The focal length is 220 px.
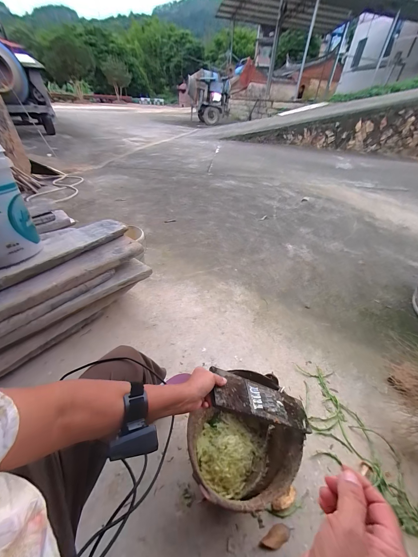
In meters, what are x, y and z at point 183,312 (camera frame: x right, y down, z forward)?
(-0.137, 0.181, 1.208)

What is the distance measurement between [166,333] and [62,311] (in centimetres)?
45.0

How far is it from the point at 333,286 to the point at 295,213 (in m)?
1.126

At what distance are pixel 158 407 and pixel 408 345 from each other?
39.89 inches

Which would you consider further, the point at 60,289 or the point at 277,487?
the point at 60,289

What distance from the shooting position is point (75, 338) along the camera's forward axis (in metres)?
0.998

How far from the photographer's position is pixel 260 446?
74.8cm

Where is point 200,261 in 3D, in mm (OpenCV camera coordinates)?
(-60, -128, 1596)

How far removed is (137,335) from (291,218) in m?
1.862

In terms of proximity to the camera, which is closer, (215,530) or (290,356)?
(215,530)

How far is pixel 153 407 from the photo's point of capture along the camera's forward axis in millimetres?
378

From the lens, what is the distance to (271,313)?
1.244 meters

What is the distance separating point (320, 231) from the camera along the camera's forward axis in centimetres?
206.3

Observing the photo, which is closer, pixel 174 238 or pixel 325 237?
pixel 174 238

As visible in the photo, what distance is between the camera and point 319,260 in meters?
1.696

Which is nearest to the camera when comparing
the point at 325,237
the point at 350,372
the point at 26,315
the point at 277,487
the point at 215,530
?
the point at 277,487

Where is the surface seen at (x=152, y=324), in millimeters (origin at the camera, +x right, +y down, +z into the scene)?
(-286, 229, 1131)

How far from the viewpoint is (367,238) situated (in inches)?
78.41

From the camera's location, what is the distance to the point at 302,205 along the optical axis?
247.9 centimetres

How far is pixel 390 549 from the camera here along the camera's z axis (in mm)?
176

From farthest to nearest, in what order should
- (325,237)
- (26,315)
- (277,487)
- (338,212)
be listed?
(338,212) > (325,237) > (26,315) > (277,487)

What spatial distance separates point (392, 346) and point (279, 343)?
57.6cm

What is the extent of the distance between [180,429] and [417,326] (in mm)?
1365
